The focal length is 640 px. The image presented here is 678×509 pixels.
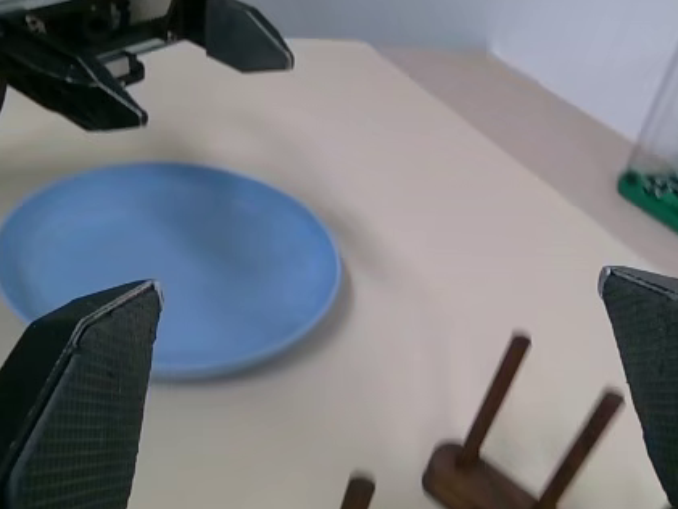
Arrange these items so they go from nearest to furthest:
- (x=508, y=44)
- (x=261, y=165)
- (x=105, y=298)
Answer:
1. (x=105, y=298)
2. (x=261, y=165)
3. (x=508, y=44)

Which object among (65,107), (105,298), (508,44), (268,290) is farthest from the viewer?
(508,44)

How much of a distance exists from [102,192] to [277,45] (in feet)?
0.576

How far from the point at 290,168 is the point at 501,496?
312 mm

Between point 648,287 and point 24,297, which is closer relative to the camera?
point 648,287

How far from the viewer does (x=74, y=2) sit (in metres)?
0.257

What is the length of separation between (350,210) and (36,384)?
41.8 centimetres

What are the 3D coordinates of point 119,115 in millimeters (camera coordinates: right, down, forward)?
(-80, -51, 229)

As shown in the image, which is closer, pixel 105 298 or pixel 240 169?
pixel 105 298

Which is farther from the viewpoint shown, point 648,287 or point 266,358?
point 266,358

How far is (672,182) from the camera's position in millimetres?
618

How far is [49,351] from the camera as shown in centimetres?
7.1

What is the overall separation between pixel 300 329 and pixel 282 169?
0.205 metres

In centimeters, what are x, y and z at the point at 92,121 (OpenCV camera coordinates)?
(-9.3, -5.0, 23.6)

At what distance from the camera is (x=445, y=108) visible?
2.327 ft

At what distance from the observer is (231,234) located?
411mm

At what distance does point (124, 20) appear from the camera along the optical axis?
0.934ft

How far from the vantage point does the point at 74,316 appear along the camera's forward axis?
0.079 metres

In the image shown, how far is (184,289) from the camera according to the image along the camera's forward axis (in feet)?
1.171

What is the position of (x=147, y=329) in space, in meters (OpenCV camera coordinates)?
(-0.030, 0.012, 0.098)

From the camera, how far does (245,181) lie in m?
0.446

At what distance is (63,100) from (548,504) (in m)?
0.254

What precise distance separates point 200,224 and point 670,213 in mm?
429
